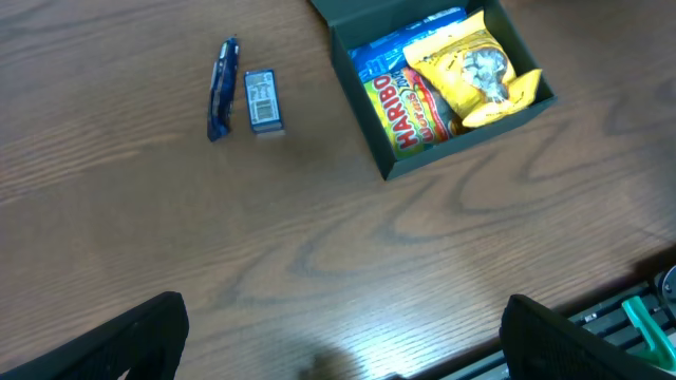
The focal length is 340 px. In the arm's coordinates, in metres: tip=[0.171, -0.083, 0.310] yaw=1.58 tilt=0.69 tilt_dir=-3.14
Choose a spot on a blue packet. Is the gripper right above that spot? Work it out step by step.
Blue packet: at (376, 57)
Where the gripper would land: (337, 281)
Offset right in the picture ≈ 0.046 m
Offset up in the picture ≈ 0.272 m
Picture right, in the arm's axes = (cos(yaw), sin(yaw)) = (cos(1.58), sin(1.58)) = (-0.009, 1.000)
Picture up, in the arm's axes = (-sin(yaw), cos(yaw)) = (-1.000, -0.009)
Move = offset right · picture right + offset up · picture up = 0.046 · (-0.009, 1.000) + 0.272 · (-1.000, -0.009) = (-0.272, 0.044) m
Goal = tip + move = (0.171, -0.083) + (-0.272, 0.044) = (-0.101, -0.039) m
Distance to move = √((-0.272)² + 0.044²) = 0.276 m
Lined up (within 0.02 m)? 0.276 ≥ 0.02, so no
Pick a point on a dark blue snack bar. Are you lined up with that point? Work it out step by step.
Dark blue snack bar: at (224, 75)
Where the gripper would land: (337, 281)
Offset right in the picture ≈ -0.148 m
Offset up in the picture ≈ 0.255 m
Picture right, in the arm's axes = (cos(yaw), sin(yaw)) = (cos(1.58), sin(1.58)) = (-0.009, 1.000)
Picture up, in the arm's axes = (-sin(yaw), cos(yaw)) = (-1.000, -0.009)
Move = offset right · picture right + offset up · picture up = -0.148 · (-0.009, 1.000) + 0.255 · (-1.000, -0.009) = (-0.254, -0.150) m
Goal = tip + move = (0.171, -0.083) + (-0.254, -0.150) = (-0.083, -0.233) m
Distance to move = √((-0.254)² + (-0.150)²) = 0.295 m
Lined up (within 0.02 m)? 0.295 ≥ 0.02, so no
